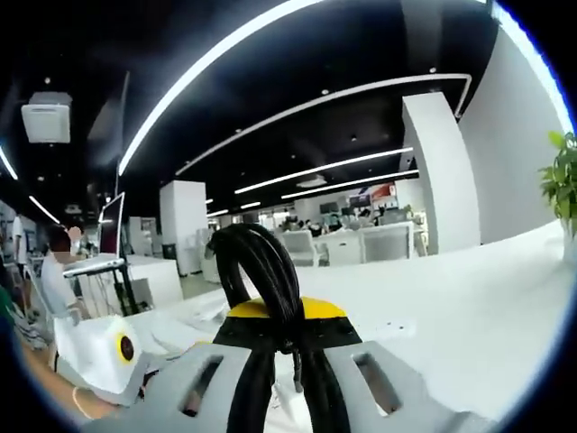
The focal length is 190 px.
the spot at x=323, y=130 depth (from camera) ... 3.22 meters.
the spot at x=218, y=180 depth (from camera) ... 4.87 meters.
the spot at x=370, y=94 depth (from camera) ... 2.19 meters.
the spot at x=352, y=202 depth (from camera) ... 4.59 meters.
